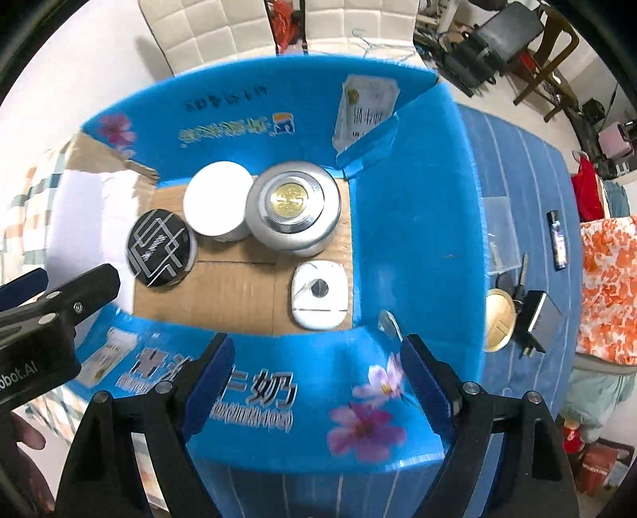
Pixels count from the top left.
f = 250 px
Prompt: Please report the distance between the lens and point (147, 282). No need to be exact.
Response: Point (147, 282) sits about 188 millimetres away.

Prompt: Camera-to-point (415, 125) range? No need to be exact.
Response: I'd say 139 millimetres.

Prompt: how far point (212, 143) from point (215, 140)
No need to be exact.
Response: roughly 5 millimetres

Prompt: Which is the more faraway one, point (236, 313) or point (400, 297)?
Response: That would be point (236, 313).

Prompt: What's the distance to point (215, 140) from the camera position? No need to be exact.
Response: Estimated at 178 millimetres.

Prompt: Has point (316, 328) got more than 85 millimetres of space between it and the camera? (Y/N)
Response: Y

